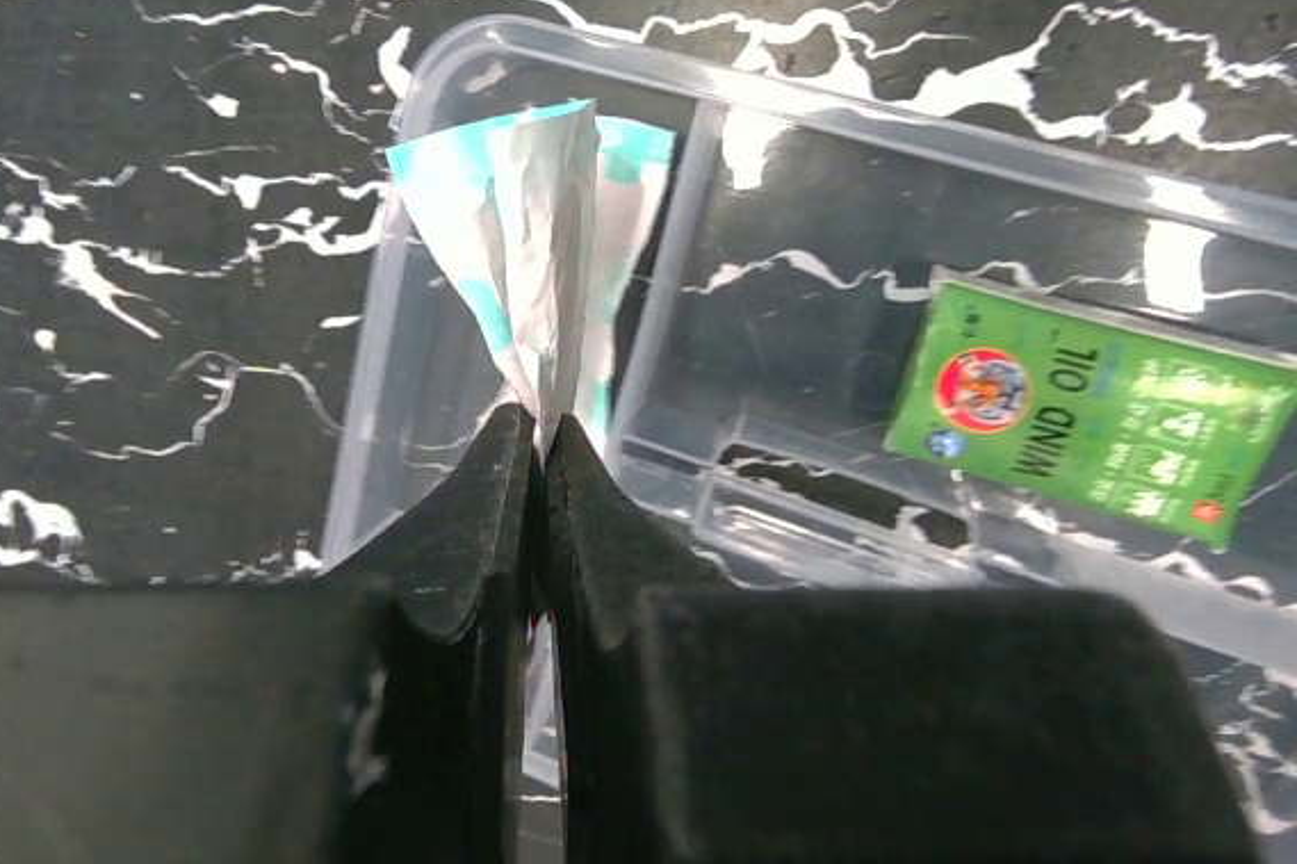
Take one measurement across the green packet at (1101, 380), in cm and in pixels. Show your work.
Real span ~ 3.3 cm
Opposite edges: (1067, 500), (1121, 314)
Span in pixels = sqrt((1121 - 1067)**2 + (500 - 314)**2) = 194 px
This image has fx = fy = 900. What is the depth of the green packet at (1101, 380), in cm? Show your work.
Depth = focal length * real span / span in pixels = 900 * 3.3 / 194 = 15.3 cm
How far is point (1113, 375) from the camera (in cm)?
14.7
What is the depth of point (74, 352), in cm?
24.6
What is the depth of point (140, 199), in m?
0.228
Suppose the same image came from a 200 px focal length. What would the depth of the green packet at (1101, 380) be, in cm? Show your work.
Depth = focal length * real span / span in pixels = 200 * 3.3 / 194 = 3.4 cm
